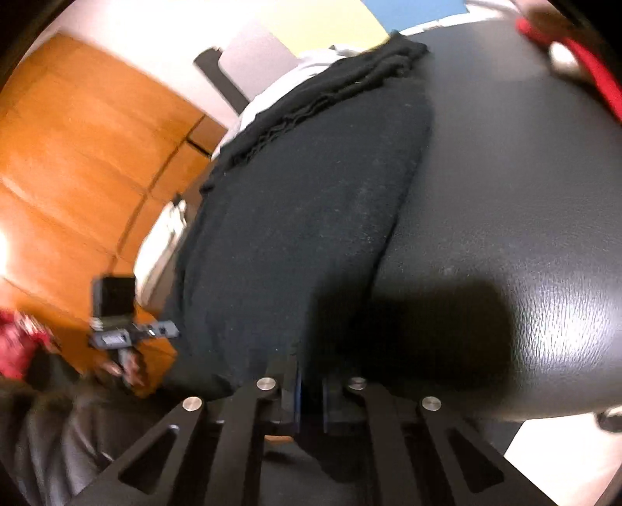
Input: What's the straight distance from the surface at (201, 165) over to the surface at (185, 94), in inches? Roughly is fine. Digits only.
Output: 26
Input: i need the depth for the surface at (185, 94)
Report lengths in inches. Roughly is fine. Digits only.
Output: 46
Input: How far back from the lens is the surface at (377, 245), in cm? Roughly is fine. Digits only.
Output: 14
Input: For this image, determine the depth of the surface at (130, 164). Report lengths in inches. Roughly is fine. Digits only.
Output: 36
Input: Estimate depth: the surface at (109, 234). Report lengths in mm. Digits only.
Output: 845
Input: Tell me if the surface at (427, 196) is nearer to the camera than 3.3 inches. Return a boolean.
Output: False
